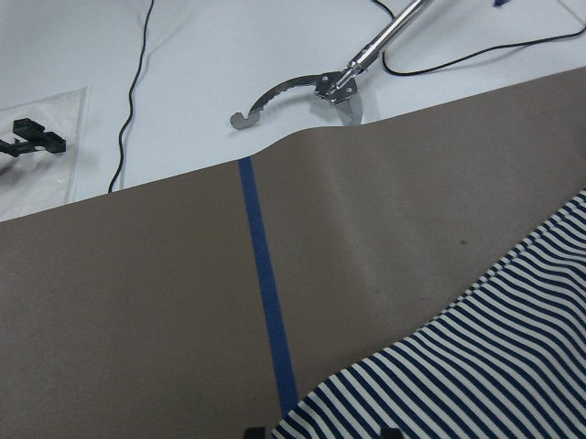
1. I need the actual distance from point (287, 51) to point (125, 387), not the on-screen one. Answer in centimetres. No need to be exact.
46 centimeters
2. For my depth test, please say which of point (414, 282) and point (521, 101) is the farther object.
point (521, 101)
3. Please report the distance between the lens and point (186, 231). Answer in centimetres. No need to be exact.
30 centimeters
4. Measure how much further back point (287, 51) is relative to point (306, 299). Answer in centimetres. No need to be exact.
31 centimeters
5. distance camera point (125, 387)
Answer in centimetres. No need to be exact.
24 centimeters
